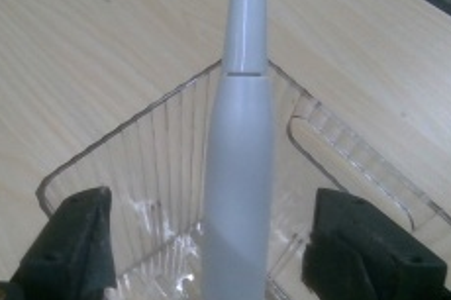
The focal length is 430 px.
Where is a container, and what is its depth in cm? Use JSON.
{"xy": [146, 159], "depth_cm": 15.9}
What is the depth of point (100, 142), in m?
0.137
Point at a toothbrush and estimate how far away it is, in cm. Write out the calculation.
Pixel: (240, 138)
Edge pixels: (204, 189), (269, 191)
Size in the image = √((269 - 204)² + (191 - 189)²) = 65 px
Physical size ≈ 2.1 cm
Depth = focal length · physical size / size in the image = 430 · 2.1 / 65 = 13.9 cm
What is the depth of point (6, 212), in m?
0.242
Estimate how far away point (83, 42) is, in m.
0.301
